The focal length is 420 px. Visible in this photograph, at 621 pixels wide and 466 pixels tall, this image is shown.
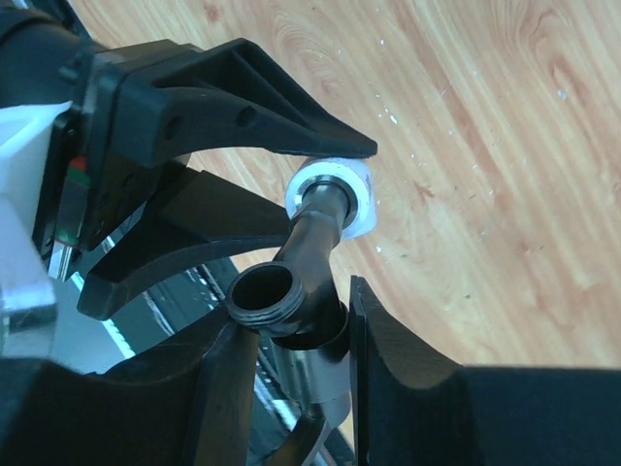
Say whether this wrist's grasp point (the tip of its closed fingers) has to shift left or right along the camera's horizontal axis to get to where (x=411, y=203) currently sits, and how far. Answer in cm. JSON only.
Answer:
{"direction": "right", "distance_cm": 10.1}

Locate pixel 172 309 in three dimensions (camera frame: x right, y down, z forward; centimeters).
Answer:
(-14.9, 8.2, 45.4)

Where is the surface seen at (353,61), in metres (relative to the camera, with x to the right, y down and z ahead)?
(0.041, -0.159, 0.385)

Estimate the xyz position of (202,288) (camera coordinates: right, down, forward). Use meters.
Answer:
(-0.115, 0.059, 0.448)

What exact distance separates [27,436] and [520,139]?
42.3 centimetres

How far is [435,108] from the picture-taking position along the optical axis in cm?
38.4

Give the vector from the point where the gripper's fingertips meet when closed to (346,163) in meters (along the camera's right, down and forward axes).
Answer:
(0.018, -0.049, 0.033)

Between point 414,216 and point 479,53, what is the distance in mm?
159

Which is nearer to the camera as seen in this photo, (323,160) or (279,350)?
(279,350)

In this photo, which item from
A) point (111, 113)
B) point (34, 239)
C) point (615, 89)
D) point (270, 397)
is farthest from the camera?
point (270, 397)

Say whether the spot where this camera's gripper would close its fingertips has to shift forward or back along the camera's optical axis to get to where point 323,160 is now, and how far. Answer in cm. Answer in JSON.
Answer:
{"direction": "forward", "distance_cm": 3.1}

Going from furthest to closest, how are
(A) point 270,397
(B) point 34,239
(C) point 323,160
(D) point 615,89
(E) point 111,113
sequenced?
(A) point 270,397, (D) point 615,89, (C) point 323,160, (B) point 34,239, (E) point 111,113

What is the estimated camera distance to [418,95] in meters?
0.384

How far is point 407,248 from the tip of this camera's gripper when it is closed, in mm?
281

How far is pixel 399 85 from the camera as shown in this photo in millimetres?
385

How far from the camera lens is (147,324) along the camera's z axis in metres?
0.457

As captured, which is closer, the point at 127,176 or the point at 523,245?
the point at 127,176

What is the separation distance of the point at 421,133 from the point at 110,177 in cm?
32.1

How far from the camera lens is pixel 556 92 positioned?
369 mm

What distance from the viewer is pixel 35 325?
8.5 cm

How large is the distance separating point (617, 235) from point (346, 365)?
0.382 meters

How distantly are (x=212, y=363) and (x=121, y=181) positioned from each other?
85mm

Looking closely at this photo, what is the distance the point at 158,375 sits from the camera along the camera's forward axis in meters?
0.065

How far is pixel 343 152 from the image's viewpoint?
0.186 metres

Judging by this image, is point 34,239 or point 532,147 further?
point 532,147

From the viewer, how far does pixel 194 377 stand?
0.067 metres
